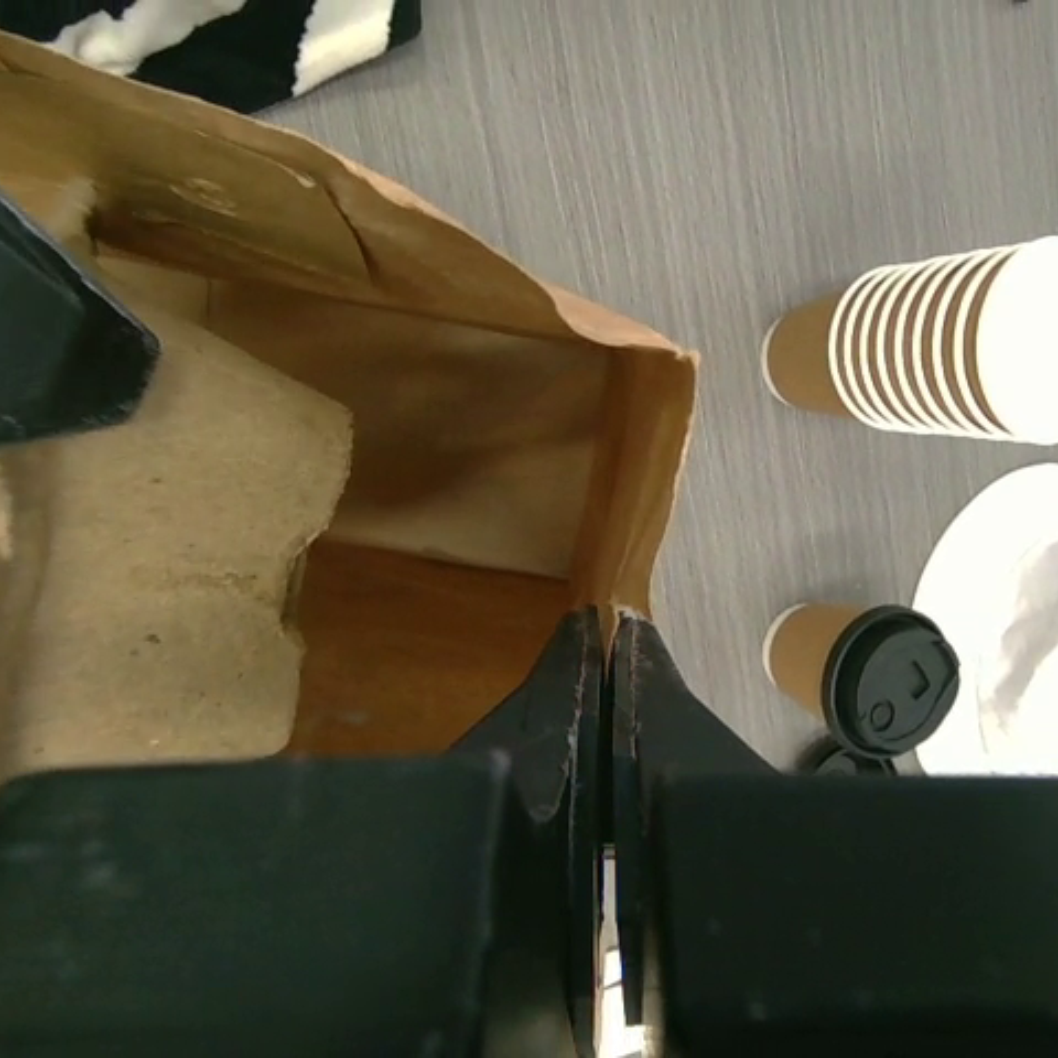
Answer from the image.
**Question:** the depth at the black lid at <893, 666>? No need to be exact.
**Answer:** 48 cm.

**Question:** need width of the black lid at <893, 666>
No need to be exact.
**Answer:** 8 cm.

